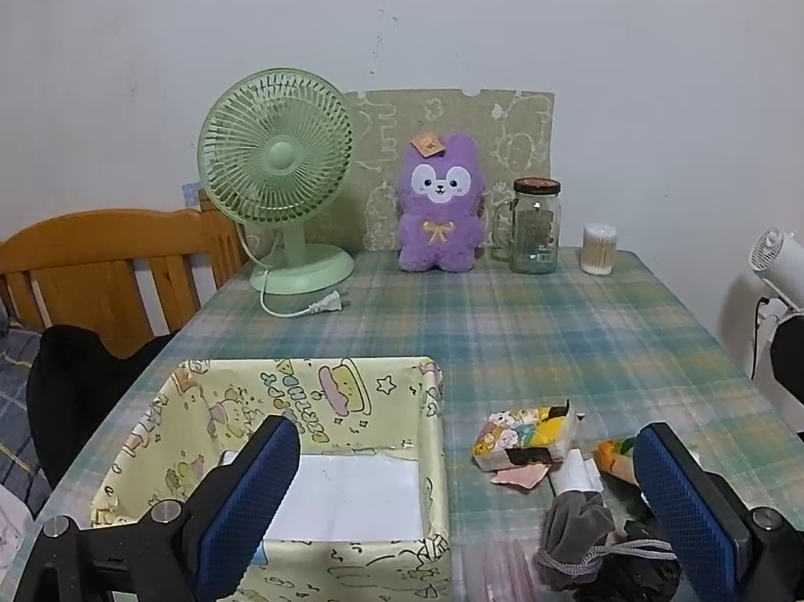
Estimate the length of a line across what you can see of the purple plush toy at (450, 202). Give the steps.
Physical span ~ 12.5 cm
Opposite edges: (399, 202), (479, 202)
Span in the image = 479 - 399 = 80 px
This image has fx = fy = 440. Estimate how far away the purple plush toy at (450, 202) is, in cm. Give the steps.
Distance from the camera = focal length * physical span / span in the image = 440 * 12.5 / 80 = 68.8 cm
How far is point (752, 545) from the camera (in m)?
0.060
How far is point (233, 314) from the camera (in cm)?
56.1
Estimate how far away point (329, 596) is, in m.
0.184
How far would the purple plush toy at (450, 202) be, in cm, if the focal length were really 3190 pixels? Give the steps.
Distance from the camera = focal length * physical span / span in the image = 3190 * 12.5 / 80 = 498.4 cm
